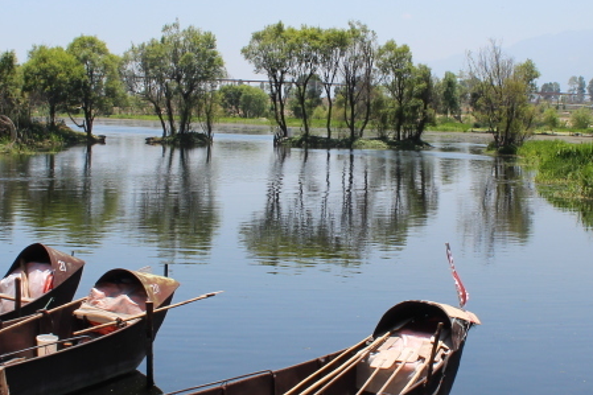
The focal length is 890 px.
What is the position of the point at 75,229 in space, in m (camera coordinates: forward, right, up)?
(34.11, -8.30, -1.17)

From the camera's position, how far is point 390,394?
46.0ft

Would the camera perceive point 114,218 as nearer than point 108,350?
No

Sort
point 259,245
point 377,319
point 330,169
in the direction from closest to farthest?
point 377,319 → point 259,245 → point 330,169

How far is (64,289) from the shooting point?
61.0 ft

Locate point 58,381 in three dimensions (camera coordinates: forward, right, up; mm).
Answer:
(15771, -4102, -3166)

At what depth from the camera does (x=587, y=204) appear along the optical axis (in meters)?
44.4

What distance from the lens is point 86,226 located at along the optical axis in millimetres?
34847

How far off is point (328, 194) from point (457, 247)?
62.1 ft

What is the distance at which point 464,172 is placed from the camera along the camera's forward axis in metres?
66.1

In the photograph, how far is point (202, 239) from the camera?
32811 millimetres

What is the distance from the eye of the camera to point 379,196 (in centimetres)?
5029

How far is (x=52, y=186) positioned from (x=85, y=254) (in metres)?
22.0

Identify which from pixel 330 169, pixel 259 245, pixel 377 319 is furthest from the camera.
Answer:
pixel 330 169

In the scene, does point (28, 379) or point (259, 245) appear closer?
point (28, 379)

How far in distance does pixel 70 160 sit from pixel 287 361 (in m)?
55.1

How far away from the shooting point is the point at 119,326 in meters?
16.7

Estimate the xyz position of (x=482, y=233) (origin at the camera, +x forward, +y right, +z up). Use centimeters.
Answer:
(3598, 758, -144)

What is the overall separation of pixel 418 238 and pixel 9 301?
63.6 ft

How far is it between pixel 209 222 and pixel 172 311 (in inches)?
635

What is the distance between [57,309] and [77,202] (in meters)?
26.5

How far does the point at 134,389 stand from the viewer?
1669 cm

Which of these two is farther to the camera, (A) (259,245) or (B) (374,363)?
(A) (259,245)
